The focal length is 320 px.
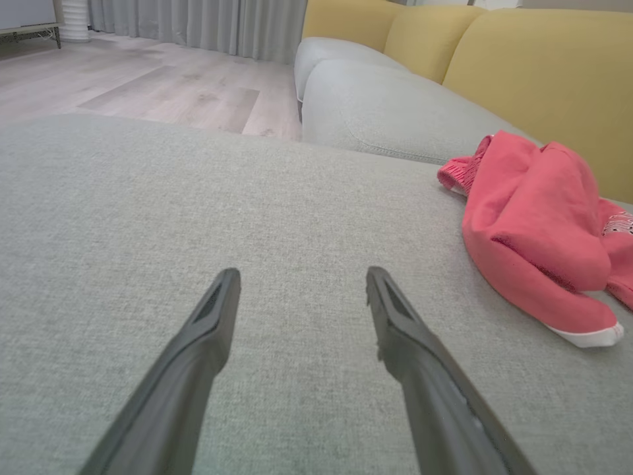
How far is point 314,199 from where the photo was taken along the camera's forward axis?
0.878ft

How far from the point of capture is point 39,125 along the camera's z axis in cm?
32.0

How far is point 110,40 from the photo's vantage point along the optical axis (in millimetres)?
2691

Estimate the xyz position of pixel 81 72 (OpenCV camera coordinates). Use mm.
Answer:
(-1332, -938, 1761)

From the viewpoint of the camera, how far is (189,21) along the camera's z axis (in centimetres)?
303.7

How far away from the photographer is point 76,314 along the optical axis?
0.145m

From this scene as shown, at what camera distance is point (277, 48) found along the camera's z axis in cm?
322.1

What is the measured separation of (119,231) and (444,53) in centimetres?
175.0

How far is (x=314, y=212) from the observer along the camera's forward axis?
0.249 meters

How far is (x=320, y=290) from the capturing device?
0.185m

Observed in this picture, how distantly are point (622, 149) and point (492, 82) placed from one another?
595 millimetres

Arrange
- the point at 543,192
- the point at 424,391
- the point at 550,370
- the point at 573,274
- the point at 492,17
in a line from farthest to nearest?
the point at 492,17
the point at 543,192
the point at 573,274
the point at 550,370
the point at 424,391

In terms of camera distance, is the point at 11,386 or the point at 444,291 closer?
the point at 11,386

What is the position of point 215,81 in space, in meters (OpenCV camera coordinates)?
(-0.668, -1.036, 2.144)

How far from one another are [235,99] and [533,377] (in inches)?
79.41

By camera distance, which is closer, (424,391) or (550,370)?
(424,391)

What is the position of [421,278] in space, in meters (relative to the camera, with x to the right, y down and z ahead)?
(0.068, 0.026, 0.210)

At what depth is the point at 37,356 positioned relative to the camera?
12.6 centimetres

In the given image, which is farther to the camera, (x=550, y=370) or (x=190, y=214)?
(x=190, y=214)

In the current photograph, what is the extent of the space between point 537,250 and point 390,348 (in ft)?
0.570

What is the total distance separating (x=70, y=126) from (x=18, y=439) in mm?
329

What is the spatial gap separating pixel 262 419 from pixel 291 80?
9.376 ft

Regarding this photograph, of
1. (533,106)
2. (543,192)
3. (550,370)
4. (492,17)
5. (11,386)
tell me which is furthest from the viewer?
(492,17)
